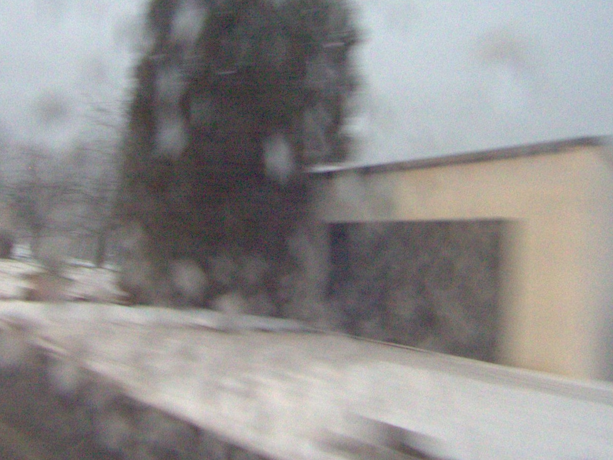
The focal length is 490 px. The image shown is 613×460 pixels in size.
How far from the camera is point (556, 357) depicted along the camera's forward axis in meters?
7.14

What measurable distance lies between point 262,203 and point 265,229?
1.59ft

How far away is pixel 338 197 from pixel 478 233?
115 inches

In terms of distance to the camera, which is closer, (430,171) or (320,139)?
(430,171)

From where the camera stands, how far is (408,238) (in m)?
9.08

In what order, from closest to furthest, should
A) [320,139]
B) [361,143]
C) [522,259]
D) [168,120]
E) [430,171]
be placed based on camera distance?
[522,259] → [168,120] → [430,171] → [320,139] → [361,143]

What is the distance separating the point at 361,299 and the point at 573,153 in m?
4.24

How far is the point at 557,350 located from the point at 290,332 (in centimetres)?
408

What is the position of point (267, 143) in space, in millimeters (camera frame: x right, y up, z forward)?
(-718, 1487, 8842)

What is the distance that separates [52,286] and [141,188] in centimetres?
235

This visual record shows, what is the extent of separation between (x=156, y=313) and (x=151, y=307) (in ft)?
0.92

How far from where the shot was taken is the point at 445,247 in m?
8.61

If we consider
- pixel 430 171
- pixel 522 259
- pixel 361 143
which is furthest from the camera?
pixel 361 143

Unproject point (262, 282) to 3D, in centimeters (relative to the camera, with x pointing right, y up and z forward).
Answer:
(-85, -97, 937)

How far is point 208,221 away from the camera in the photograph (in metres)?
8.48

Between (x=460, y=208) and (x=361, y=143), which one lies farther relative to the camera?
(x=361, y=143)

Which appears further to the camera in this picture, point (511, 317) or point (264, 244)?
point (264, 244)

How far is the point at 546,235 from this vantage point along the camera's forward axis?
742 cm

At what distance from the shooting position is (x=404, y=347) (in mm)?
8684

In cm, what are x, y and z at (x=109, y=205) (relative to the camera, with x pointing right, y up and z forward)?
(-629, 77, 1507)

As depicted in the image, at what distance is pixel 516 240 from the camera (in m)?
7.62

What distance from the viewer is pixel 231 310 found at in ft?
29.8

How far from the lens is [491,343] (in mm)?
7894
